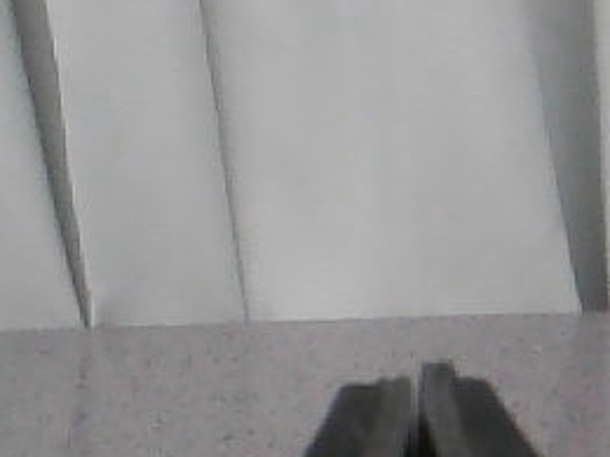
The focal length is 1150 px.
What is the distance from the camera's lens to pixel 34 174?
0.643 m

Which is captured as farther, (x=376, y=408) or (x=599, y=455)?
(x=599, y=455)

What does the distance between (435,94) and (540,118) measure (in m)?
0.062

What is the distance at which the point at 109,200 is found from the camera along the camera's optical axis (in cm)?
63.6

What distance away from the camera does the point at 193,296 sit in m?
0.655

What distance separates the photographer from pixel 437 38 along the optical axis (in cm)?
60.8

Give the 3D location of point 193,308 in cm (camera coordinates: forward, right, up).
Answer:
(65.8, -6.2, -4.5)

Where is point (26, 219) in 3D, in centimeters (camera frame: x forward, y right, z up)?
(64.8, -15.1, 0.6)

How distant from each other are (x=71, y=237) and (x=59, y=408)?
0.443 feet

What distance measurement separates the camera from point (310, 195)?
0.645 meters

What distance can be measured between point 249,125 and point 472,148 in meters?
0.124

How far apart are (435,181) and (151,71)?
0.163 metres

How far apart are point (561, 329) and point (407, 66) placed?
0.165 m

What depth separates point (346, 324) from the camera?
640 mm

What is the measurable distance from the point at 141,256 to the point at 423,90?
0.592 feet

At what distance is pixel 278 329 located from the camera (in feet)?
2.107

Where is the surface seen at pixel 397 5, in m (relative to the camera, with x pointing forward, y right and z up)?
(0.606, 0.049, 0.119)

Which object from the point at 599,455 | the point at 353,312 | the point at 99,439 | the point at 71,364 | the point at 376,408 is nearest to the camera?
the point at 376,408

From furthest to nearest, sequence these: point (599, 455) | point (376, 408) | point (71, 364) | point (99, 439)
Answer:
point (71, 364) → point (99, 439) → point (599, 455) → point (376, 408)

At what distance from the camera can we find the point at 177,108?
2.030 ft

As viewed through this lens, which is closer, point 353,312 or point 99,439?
point 99,439

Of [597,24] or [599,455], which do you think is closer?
[599,455]

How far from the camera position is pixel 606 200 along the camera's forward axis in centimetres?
63.5
